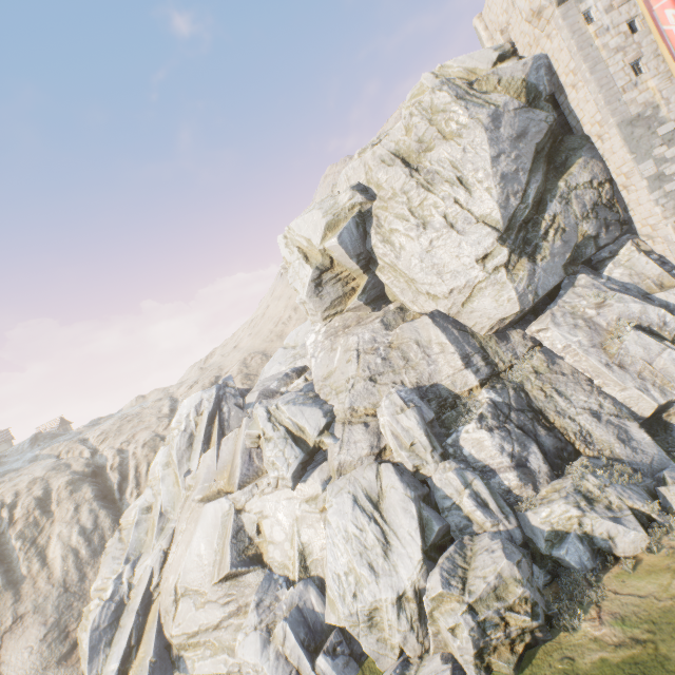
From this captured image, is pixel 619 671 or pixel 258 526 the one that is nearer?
pixel 619 671

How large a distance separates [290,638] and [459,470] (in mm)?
9346

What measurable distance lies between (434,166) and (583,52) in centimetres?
827

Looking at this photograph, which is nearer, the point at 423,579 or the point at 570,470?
the point at 423,579

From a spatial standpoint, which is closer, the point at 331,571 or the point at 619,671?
the point at 619,671

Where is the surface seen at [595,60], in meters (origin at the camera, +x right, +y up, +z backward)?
(12.65, 13.59, -16.56)

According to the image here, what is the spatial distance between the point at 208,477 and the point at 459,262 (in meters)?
19.9

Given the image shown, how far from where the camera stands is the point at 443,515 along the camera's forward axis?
45.9 feet

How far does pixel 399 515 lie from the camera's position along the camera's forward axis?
13852 millimetres

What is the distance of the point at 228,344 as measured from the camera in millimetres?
70812

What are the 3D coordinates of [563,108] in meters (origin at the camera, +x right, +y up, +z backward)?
(13.01, 13.19, -19.41)

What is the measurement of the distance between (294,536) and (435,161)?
21.5m

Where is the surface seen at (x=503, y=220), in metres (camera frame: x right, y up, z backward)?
(8.52, 5.98, -17.31)

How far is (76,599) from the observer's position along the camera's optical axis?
65.9 ft

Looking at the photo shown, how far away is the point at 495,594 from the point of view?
10266 mm

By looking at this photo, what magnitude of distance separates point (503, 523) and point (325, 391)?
11451 millimetres

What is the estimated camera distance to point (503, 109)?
18.1m

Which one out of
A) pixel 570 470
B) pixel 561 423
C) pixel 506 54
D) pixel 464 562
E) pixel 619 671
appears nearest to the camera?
pixel 619 671

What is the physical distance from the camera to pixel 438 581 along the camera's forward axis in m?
10.9

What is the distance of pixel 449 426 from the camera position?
1653 centimetres

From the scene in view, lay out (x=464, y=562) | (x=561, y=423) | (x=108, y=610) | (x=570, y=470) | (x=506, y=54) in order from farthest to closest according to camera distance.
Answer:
(x=506, y=54) → (x=108, y=610) → (x=561, y=423) → (x=570, y=470) → (x=464, y=562)

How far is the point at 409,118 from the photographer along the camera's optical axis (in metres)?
20.7

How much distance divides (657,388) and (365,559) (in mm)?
14426
